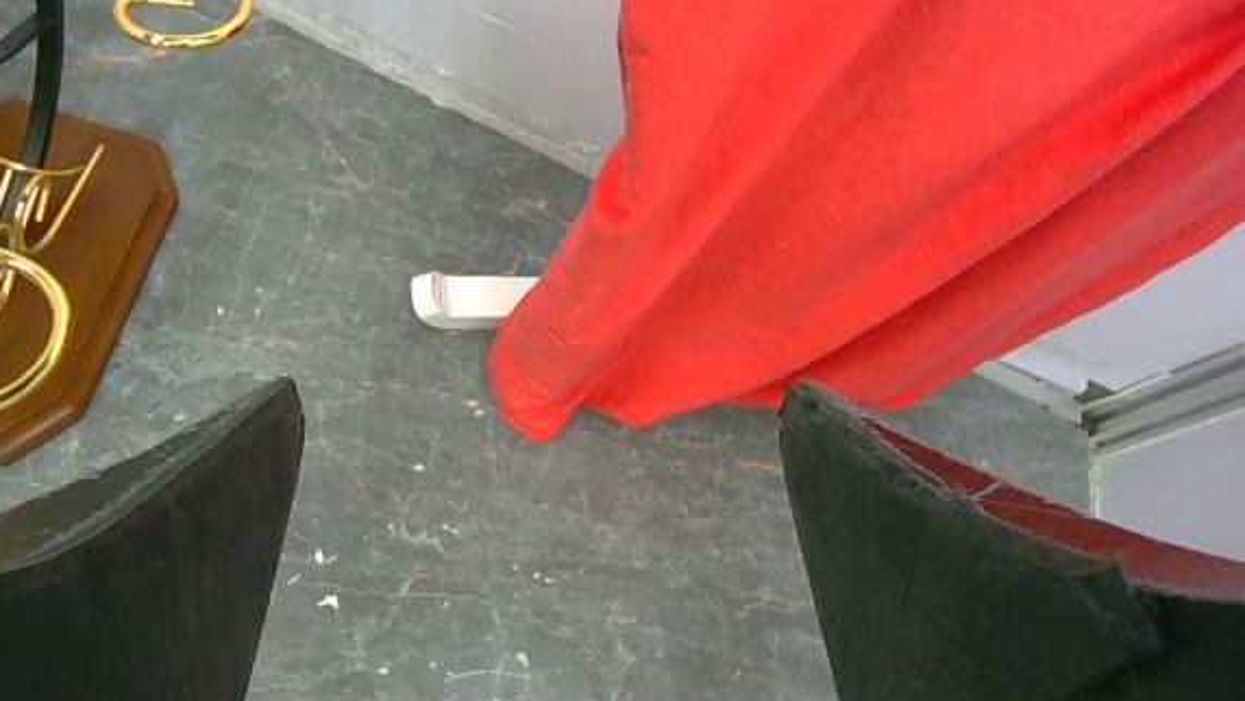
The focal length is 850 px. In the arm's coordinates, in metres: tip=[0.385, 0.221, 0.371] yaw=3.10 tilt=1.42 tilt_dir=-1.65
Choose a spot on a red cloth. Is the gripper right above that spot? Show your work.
Red cloth: at (932, 79)
Where the gripper would land: (339, 671)
Offset right in the picture ≈ 0.162 m
Offset up in the picture ≈ 0.168 m
Picture right, in the arm's axes = (cos(yaw), sin(yaw)) = (cos(3.10), sin(3.10)) = (-0.999, 0.042)
Picture up, in the arm's axes = (-sin(yaw), cos(yaw)) = (-0.042, -0.999)
Move = offset right × picture right + offset up × picture up = 0.162 × (-0.999, 0.042) + 0.168 × (-0.042, -0.999) = (-0.169, -0.161) m
New position = tip + move = (0.385, 0.221) + (-0.169, -0.161) = (0.216, 0.060) m
Length of the move = √((-0.169)² + (-0.161)²) = 0.233 m
Lined up (within 0.02 m)? 0.233 ≥ 0.02, so no
